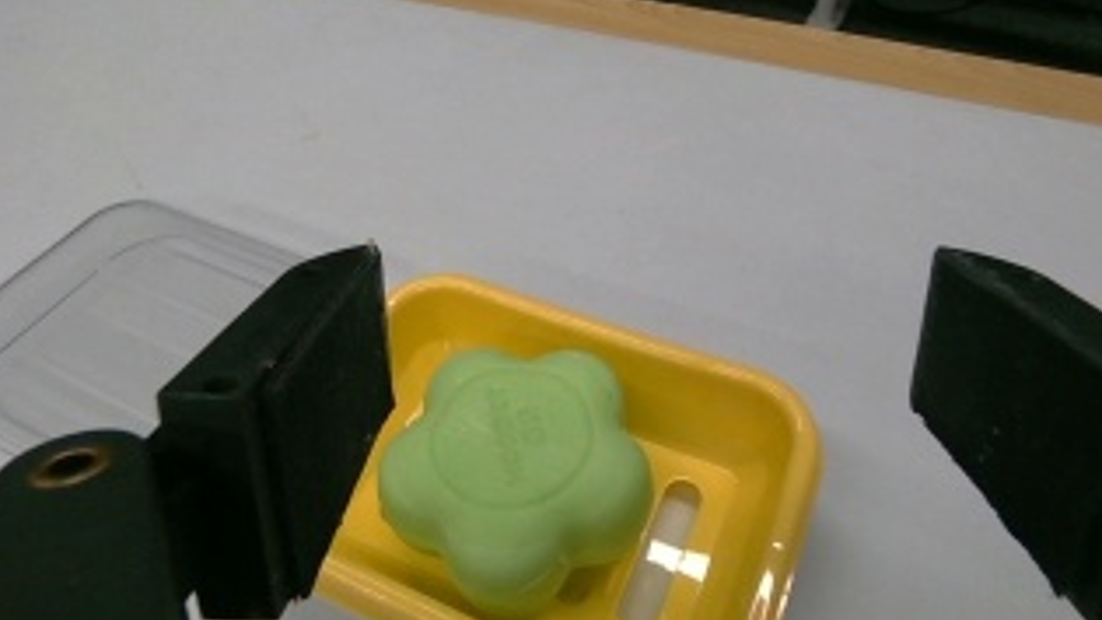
I'm curious how wide the green flower-shaped soap at (516,474) is. I need it in mm. -> 60
Distance from camera: which is greater, the green flower-shaped soap at (516,474) or the yellow soap dish at (750,425)? -> yellow soap dish
Next, the distance between the green flower-shaped soap at (516,474) and the yellow soap dish at (750,425). I need it in mm. -> 67
